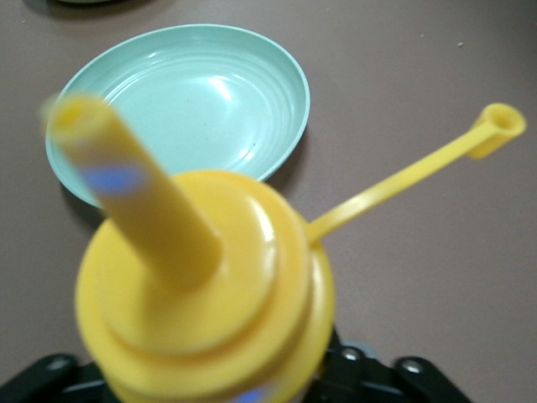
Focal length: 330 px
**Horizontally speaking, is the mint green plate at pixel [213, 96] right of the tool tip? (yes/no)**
no

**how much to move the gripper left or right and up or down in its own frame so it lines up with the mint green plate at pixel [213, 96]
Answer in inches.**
1.5 to the left, then 5.4 up

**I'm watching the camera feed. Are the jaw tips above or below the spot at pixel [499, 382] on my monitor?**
above

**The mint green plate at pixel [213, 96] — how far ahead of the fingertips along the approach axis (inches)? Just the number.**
5.1

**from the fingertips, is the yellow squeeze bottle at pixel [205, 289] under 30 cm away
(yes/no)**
yes

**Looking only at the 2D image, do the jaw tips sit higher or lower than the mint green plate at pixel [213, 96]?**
lower

